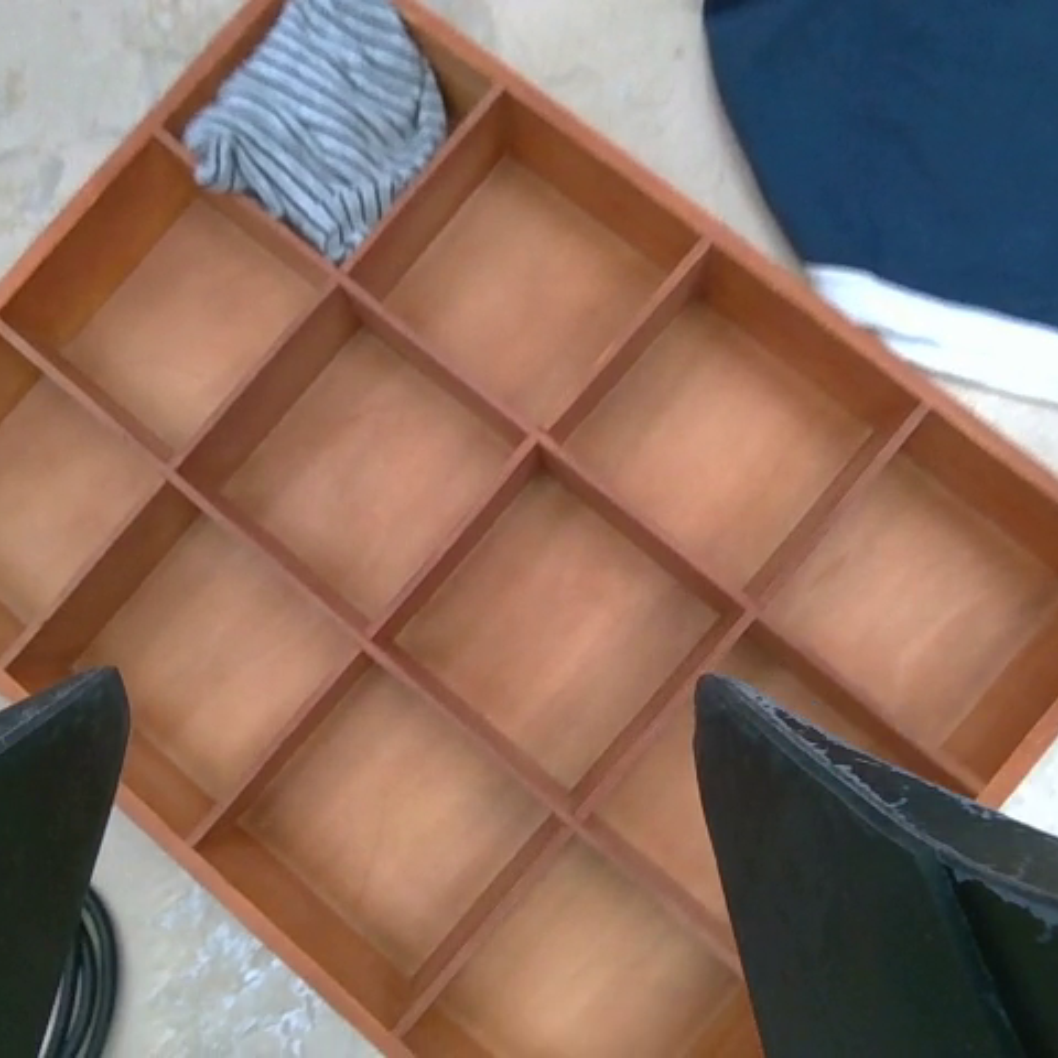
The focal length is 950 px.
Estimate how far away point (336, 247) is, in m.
0.317
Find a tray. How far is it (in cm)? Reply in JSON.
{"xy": [333, 541], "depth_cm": 34.3}
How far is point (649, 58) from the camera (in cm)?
35.7
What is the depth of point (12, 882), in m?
0.108
